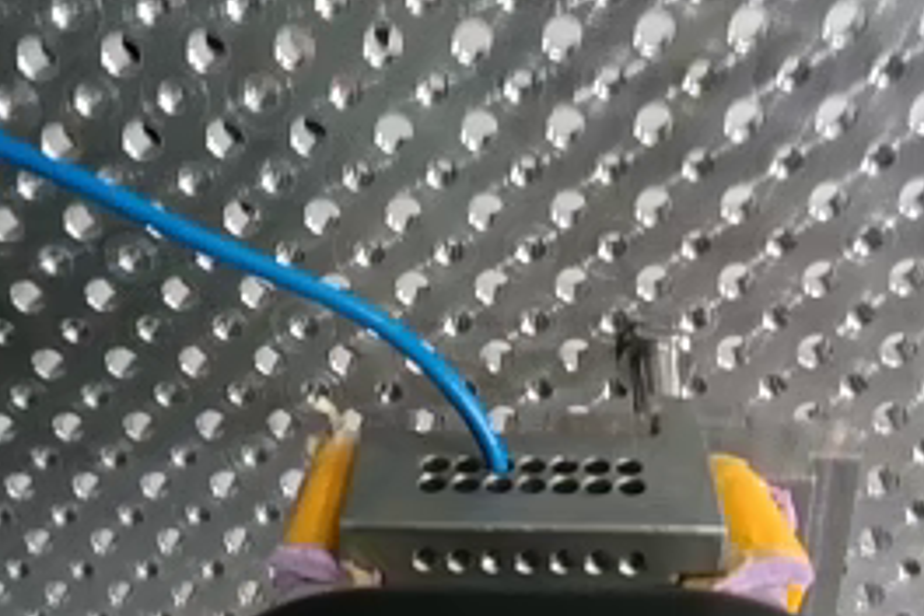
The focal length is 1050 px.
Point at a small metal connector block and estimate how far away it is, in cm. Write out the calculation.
Pixel: (600, 519)
Opposite edges: (348, 502), (715, 502)
Apparent size = 715 - 348 = 367 px
Real size ≈ 4.5 cm
Distance from the camera = focal length × real size / apparent size = 1050 × 4.5 / 367 = 12.9 cm
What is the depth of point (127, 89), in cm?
24.4
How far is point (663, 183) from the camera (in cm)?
24.6
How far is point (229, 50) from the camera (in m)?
0.238
